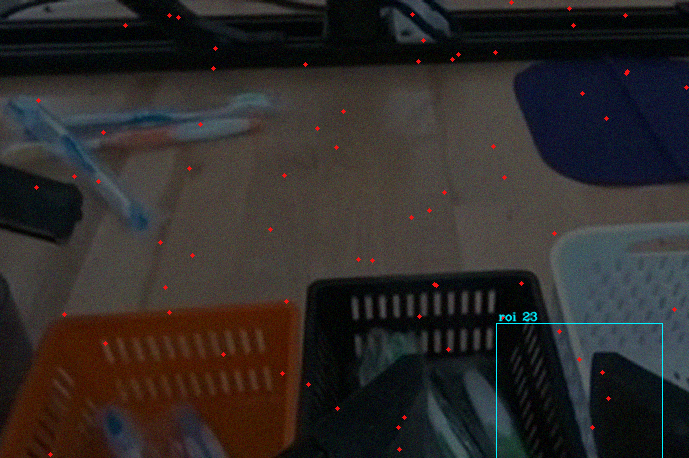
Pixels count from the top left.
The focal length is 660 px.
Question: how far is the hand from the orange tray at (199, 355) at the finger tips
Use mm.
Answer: 237 mm

